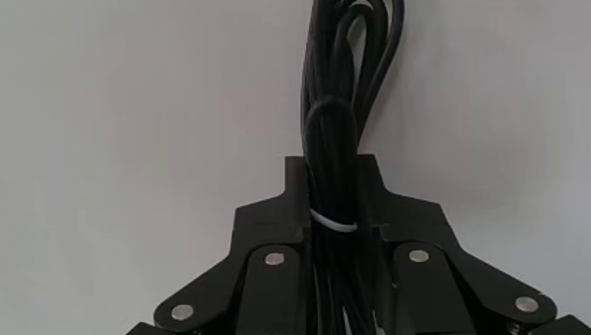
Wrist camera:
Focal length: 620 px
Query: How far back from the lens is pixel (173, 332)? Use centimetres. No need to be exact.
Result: 10 cm
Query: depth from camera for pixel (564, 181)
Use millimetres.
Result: 170 mm
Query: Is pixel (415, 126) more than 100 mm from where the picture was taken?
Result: yes
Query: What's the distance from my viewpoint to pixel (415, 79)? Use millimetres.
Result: 175 mm
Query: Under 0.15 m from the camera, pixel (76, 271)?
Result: no
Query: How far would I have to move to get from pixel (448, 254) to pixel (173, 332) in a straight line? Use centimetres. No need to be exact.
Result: 5 cm
